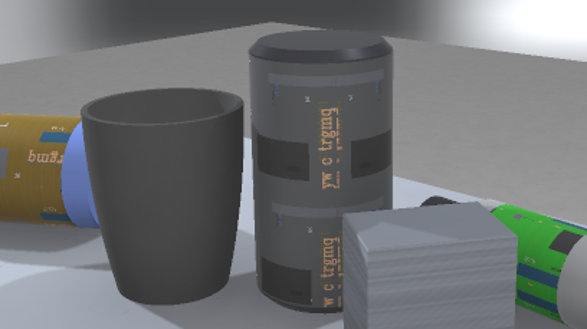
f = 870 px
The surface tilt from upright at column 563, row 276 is 22°.
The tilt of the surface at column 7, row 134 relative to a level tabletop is 34°.
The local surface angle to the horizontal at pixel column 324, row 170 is 90°.
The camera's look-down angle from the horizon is 17°.
